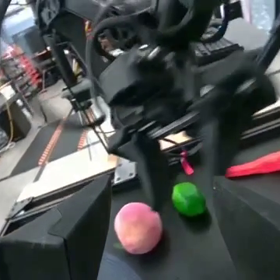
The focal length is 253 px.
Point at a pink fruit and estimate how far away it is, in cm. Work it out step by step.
Position in the image: (138, 227)
Endpoints: (138, 202), (138, 253)
Apparent size = 253 - 202 = 51 px
Actual size ≈ 7.5 cm
Depth = focal length * actual size / apparent size = 253 * 7.5 / 51 = 37.2 cm
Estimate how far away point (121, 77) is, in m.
0.223
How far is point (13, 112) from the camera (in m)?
4.081
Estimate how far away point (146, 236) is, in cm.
37.1
